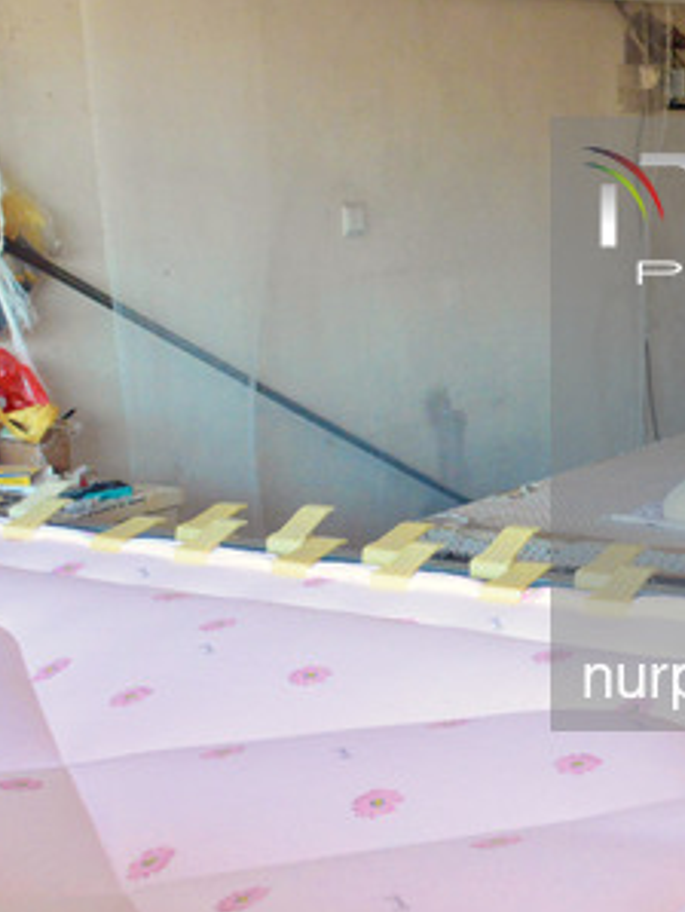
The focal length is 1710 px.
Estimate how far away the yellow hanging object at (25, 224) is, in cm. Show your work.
Endpoints: (7, 188), (53, 252)
Actual size ≈ 16.2 cm
Size in pixels = √((53 - 7)² + (252 - 188)²) = 79 px
Depth = focal length × actual size / size in pixels = 1710 × 16.2 / 79 = 350.7 cm
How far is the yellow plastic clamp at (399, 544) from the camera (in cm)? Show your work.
Endpoints: (365, 563), (426, 522)
Actual size ≈ 10.3 cm
Size in pixels = √((426 - 365)² + (563 - 522)²) = 73 px
Depth = focal length × actual size / size in pixels = 1710 × 10.3 / 73 = 241.3 cm
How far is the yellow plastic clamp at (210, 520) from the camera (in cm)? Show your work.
Endpoints: (180, 542), (244, 504)
Actual size ≈ 10.9 cm
Size in pixels = √((244 - 180)² + (542 - 504)²) = 74 px
Depth = focal length × actual size / size in pixels = 1710 × 10.9 / 74 = 251.9 cm
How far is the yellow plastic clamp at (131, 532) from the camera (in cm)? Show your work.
Endpoints: (95, 548), (158, 515)
Actual size ≈ 10.5 cm
Size in pixels = √((158 - 95)² + (548 - 515)²) = 71 px
Depth = focal length × actual size / size in pixels = 1710 × 10.5 / 71 = 252.9 cm
